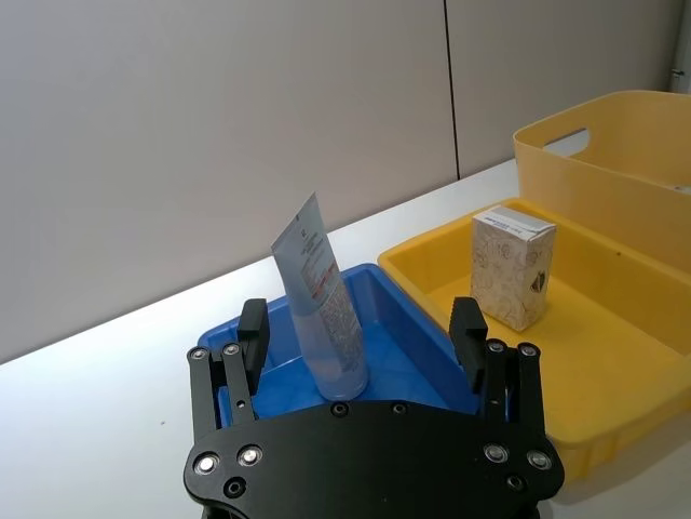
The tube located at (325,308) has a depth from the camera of 27.2 cm.
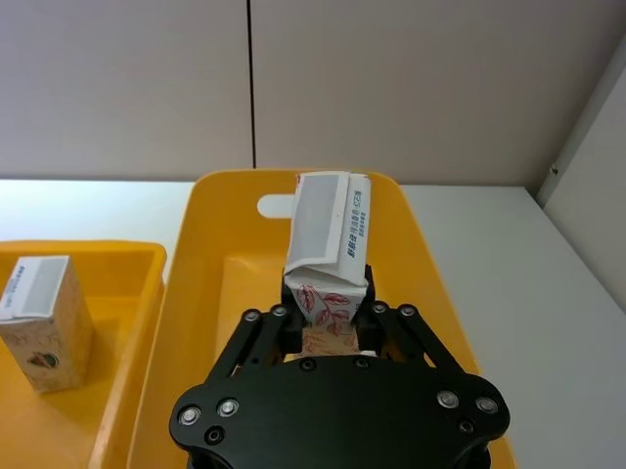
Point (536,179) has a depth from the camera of 57.0 cm.
